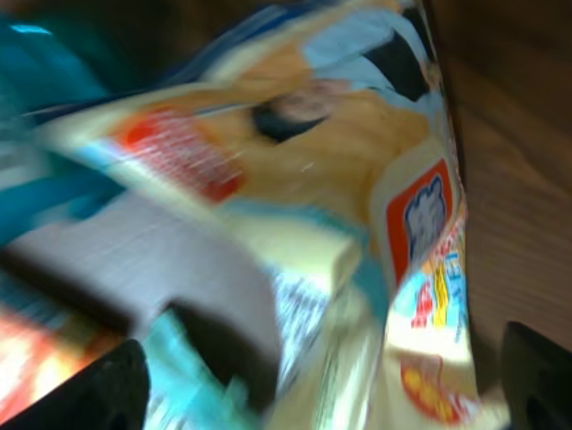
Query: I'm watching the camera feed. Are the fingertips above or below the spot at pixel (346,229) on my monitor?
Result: below
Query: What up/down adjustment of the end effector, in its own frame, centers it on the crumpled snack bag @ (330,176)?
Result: up by 0.037 metres
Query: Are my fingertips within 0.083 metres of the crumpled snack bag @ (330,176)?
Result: yep
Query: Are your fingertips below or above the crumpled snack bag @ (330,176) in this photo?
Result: below
